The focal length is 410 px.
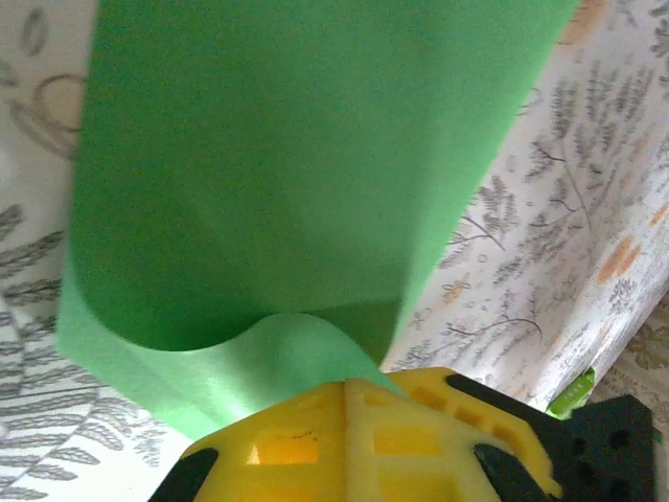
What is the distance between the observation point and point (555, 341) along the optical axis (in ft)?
0.941

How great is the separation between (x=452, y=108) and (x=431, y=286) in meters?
0.061

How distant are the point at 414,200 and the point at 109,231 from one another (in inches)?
2.81

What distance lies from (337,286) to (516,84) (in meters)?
0.073

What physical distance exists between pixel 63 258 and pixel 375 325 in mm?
85

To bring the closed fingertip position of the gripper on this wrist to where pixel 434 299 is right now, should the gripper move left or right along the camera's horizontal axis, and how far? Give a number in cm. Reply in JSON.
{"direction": "right", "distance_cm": 3.2}

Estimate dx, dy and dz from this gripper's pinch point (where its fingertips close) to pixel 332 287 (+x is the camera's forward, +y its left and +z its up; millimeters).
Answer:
(10, 3, 25)

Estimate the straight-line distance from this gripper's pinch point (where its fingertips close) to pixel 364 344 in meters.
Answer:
0.034

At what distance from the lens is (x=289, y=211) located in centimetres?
8.4

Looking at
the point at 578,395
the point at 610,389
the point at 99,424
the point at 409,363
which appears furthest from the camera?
the point at 610,389

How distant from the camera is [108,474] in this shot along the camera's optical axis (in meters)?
0.091

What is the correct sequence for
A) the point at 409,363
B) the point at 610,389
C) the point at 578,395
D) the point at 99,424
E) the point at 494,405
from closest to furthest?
the point at 99,424 < the point at 494,405 < the point at 409,363 < the point at 578,395 < the point at 610,389

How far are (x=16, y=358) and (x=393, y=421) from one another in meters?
0.064

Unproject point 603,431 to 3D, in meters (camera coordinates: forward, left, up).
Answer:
(0.126, -0.083, -0.056)

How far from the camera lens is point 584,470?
0.116 meters

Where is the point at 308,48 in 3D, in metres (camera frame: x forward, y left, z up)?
(0.069, 0.005, 0.035)

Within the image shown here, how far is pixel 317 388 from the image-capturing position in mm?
85

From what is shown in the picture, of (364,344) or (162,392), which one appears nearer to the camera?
(162,392)

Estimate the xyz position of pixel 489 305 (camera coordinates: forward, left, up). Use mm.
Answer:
(178, -66, -24)

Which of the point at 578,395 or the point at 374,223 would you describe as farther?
the point at 578,395

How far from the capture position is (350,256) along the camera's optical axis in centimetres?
10.3

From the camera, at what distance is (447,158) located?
0.107 meters

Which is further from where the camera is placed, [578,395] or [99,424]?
[578,395]

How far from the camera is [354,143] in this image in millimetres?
86

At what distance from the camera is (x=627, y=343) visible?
58.8cm

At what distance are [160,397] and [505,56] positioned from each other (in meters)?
0.115

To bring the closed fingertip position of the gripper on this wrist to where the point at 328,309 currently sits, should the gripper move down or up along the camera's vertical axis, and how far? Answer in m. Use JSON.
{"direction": "up", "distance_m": 0.019}
